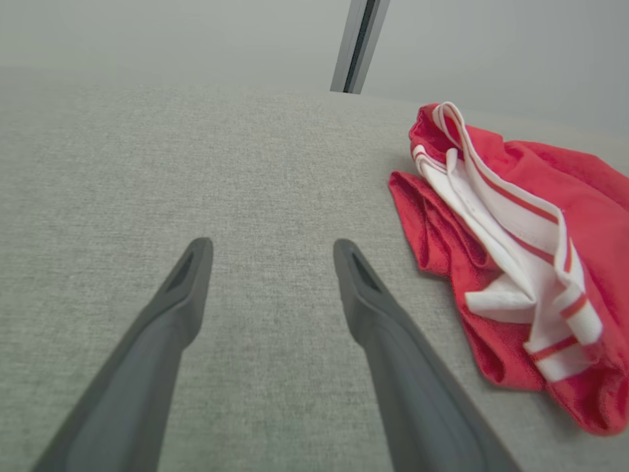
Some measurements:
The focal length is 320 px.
Operator: Tell me the distance from the viewpoint to the spot at pixel x=381, y=181. Answer in a sentence.
Robot: The distance from the camera to the spot at pixel x=381, y=181 is 22.7 cm.
Operator: Which is at a greater distance from the camera, the spot at pixel x=375, y=303 or the spot at pixel x=196, y=33? Answer in a sentence.
Robot: When the spot at pixel x=375, y=303 and the spot at pixel x=196, y=33 are compared by camera distance, the farther is the spot at pixel x=196, y=33.
Operator: How far is the spot at pixel x=179, y=160 from where the picture was taken? Answer in a sentence.
Robot: From the look of it, the spot at pixel x=179, y=160 is 20.5 cm from the camera.
